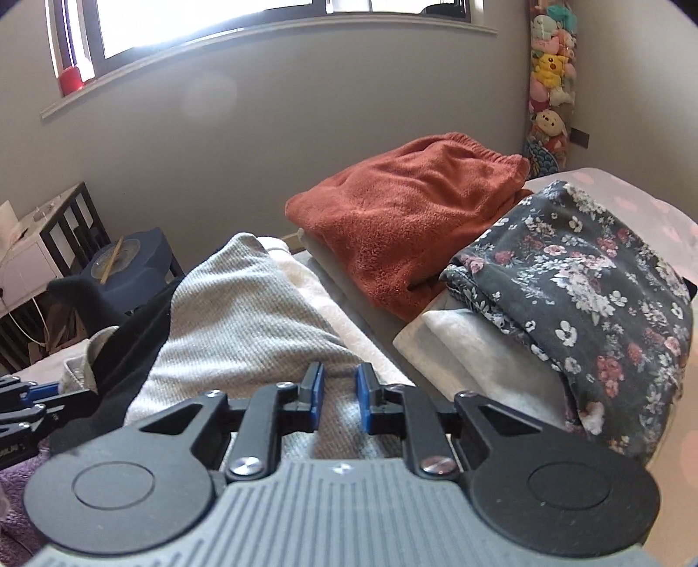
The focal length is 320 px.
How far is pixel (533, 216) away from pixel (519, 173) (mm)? 140
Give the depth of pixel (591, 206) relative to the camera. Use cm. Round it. 27
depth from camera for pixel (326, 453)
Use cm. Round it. 11
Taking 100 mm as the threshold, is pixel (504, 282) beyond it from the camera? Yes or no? Yes
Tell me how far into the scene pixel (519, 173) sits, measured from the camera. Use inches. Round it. 14
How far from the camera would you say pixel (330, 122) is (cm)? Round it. 110
